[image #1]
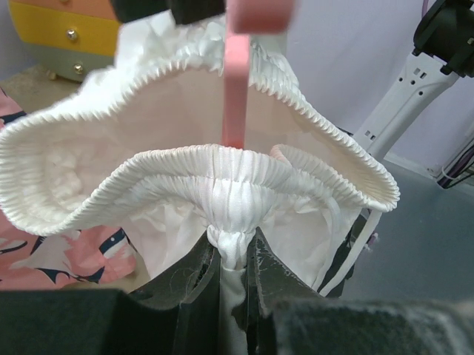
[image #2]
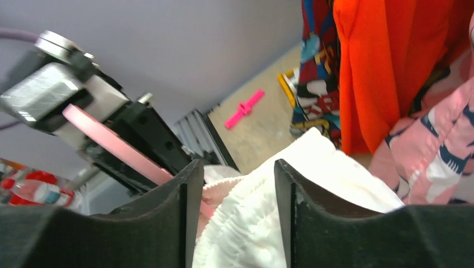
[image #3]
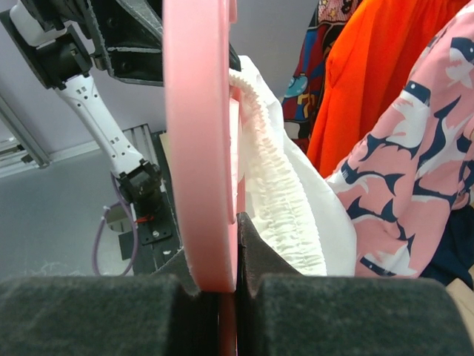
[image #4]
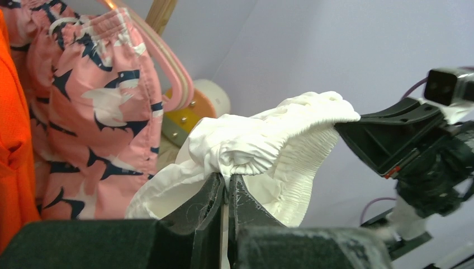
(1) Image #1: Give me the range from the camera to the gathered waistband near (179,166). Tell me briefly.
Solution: About 4.5 inches.
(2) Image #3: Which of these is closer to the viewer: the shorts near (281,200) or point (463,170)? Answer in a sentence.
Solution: The shorts near (281,200) are nearer.
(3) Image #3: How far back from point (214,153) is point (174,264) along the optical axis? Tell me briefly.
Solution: 1.2 inches.
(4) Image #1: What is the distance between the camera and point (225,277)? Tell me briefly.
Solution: About 4.1 inches from the camera.
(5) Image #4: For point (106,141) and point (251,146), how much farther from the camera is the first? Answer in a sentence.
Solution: I'd say 10.9 inches.
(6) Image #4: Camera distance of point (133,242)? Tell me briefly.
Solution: Depth: 1.2 inches.
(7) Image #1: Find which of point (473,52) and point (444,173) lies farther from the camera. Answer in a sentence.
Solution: Point (444,173) is the more distant one.
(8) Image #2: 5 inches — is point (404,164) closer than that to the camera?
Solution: no
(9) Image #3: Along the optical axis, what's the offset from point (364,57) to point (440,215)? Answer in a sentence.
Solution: I'd say 4.0 inches.
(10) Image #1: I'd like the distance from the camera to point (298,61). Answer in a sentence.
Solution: I'd estimate 30.1 inches.
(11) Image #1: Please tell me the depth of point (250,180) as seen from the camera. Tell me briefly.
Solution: Estimated at 4.4 inches.
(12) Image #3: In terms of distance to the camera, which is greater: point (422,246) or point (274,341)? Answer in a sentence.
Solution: That's point (422,246).
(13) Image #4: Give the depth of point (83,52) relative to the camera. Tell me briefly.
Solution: 13.6 inches, roughly.
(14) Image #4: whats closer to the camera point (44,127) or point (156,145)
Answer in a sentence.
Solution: Pretty sure it's point (156,145).
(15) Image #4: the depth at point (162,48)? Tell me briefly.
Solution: Close to 16.1 inches.
